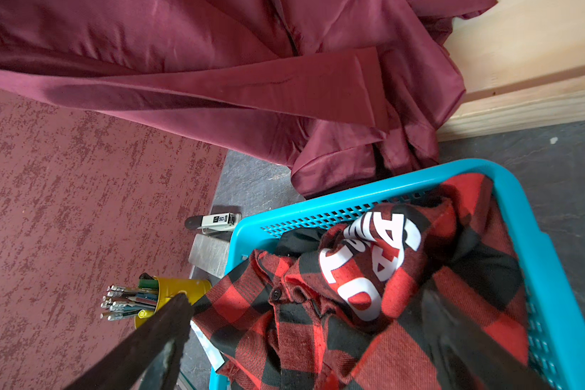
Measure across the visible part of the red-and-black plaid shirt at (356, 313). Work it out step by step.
Real span ~ 29.9 cm
Edge pixels: (225, 356), (517, 261)
Span in pixels = sqrt((517 - 225)**2 + (356 - 261)**2) = 307 px
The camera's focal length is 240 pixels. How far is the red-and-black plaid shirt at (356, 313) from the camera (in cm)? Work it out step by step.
Depth = focal length * real span / span in pixels = 240 * 29.9 / 307 = 23.4 cm
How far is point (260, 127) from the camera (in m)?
0.225
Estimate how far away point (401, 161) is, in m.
0.280
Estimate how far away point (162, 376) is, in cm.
8.1
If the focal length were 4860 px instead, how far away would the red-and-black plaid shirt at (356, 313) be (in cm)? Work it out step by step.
Depth = focal length * real span / span in pixels = 4860 * 29.9 / 307 = 473.3 cm
